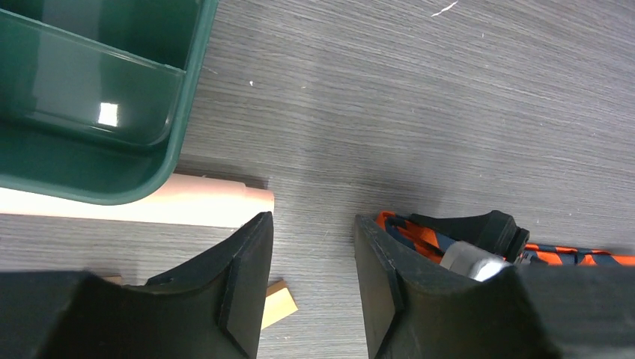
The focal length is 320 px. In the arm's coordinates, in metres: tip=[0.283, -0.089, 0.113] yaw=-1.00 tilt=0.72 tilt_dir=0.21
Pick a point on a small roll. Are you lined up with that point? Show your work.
Small roll: at (195, 201)
Spot straight below the gripper: (273, 178)
Gap right in the image ~ -0.054 m
Gap up in the image ~ -0.006 m
Image right, in the arm's axes = (cos(yaw), sin(yaw)) = (cos(-1.00), sin(-1.00)) = (0.540, -0.841)
Image up, in the arm's axes = (-sin(yaw), cos(yaw)) = (0.841, 0.540)
Move = gap right * image right + gap up * image up = -0.054 * (0.540, -0.841) + (-0.006) * (0.841, 0.540) = (-0.034, 0.042) m
New position = tip + move = (0.283, -0.089) + (-0.034, 0.042) = (0.249, -0.047) m
Distance to move = sqrt((-0.034)**2 + 0.042**2) = 0.054 m
Lined up (within 0.02 m)? 0.054 >= 0.02, so no
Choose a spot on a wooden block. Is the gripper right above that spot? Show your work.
Wooden block: at (281, 307)
Spot straight below the gripper: (273, 178)
Gap right in the image ~ 0.003 m
Gap up in the image ~ -0.103 m
Image right, in the arm's axes = (cos(yaw), sin(yaw)) = (cos(-1.00), sin(-1.00)) = (0.540, -0.841)
Image up, in the arm's axes = (-sin(yaw), cos(yaw)) = (0.841, 0.540)
Move = gap right * image right + gap up * image up = 0.003 * (0.540, -0.841) + (-0.103) * (0.841, 0.540) = (-0.085, -0.058) m
New position = tip + move = (0.283, -0.089) + (-0.085, -0.058) = (0.198, -0.147) m
Distance to move = sqrt((-0.085)**2 + (-0.058)**2) = 0.103 m
Lined up (within 0.02 m)? 0.103 >= 0.02, so no
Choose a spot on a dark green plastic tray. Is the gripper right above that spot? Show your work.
Dark green plastic tray: at (102, 56)
Spot straight below the gripper: (273, 178)
Gap right in the image ~ -0.102 m
Gap up in the image ~ 0.082 m
Image right, in the arm's axes = (cos(yaw), sin(yaw)) = (cos(-1.00), sin(-1.00)) = (0.540, -0.841)
Image up, in the arm's axes = (-sin(yaw), cos(yaw)) = (0.841, 0.540)
Move = gap right * image right + gap up * image up = -0.102 * (0.540, -0.841) + 0.082 * (0.841, 0.540) = (0.014, 0.130) m
New position = tip + move = (0.283, -0.089) + (0.014, 0.130) = (0.297, 0.041) m
Distance to move = sqrt(0.014**2 + 0.130**2) = 0.131 m
Lined up (within 0.02 m)? 0.131 >= 0.02, so no
